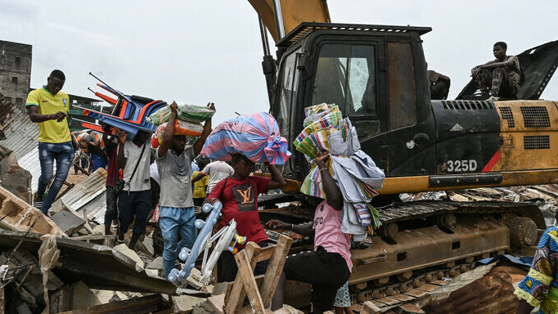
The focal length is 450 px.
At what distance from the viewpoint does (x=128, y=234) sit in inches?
262

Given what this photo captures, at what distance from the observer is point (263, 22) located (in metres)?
7.41

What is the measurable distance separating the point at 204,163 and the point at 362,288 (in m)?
4.67

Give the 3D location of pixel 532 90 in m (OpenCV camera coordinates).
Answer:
(3.76, -0.99, 6.77)

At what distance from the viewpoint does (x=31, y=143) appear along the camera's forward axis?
36.9ft

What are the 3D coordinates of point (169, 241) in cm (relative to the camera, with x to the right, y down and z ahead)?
(-101, 79, 417)

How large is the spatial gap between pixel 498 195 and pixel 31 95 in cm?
1132

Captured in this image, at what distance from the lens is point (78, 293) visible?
321 cm

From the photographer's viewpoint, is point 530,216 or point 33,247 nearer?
point 33,247

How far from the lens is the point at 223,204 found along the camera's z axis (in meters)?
3.66

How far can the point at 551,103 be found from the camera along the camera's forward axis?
6.46m

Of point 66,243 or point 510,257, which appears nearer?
point 66,243

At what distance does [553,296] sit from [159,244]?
465 centimetres

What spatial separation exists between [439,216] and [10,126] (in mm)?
9974

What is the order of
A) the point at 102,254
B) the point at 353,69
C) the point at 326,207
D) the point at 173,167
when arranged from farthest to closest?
the point at 353,69
the point at 173,167
the point at 326,207
the point at 102,254

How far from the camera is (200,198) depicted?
6584mm

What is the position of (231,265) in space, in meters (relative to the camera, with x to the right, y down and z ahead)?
(-0.38, 0.88, 3.64)

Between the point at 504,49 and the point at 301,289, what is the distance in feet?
14.4

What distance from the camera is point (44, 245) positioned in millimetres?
2869

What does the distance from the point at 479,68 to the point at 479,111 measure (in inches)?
33.7

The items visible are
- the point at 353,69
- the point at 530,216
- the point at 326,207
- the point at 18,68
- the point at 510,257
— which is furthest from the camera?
the point at 18,68

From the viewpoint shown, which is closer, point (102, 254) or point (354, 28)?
point (102, 254)

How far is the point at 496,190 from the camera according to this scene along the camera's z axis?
1258cm
